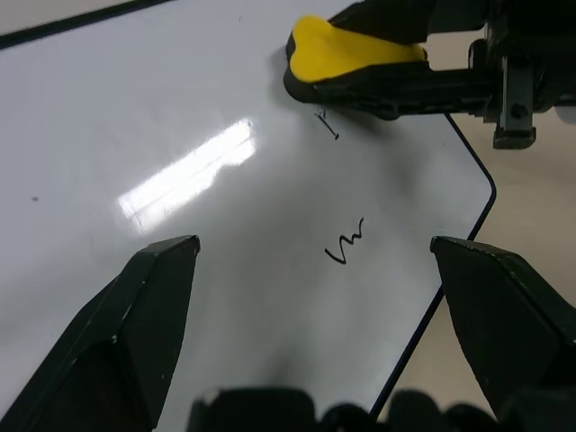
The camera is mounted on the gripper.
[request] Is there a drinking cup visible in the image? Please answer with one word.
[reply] No
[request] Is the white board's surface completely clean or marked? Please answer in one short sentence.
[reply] The surface is marked with a few dark strokes.
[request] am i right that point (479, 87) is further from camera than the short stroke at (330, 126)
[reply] no
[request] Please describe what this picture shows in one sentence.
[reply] A black robotic gripper holds a yellow and black object against a glossy white board that bears a few dark marks.
